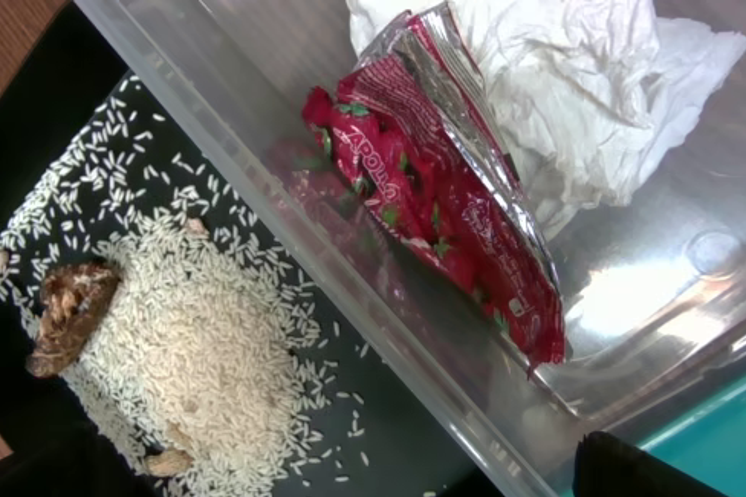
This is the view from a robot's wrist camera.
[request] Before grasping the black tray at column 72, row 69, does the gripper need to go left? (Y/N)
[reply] Y
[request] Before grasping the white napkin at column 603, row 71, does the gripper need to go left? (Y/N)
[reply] N
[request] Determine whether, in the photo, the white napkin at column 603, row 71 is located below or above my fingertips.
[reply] above
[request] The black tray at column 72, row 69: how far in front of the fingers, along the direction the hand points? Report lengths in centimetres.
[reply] 17.1
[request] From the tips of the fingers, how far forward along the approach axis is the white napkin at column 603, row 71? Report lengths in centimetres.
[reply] 10.2
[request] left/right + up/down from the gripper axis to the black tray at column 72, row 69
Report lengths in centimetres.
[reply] 12.1 left; 5.8 up
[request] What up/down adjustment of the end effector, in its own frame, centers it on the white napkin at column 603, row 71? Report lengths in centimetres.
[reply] 6.2 up
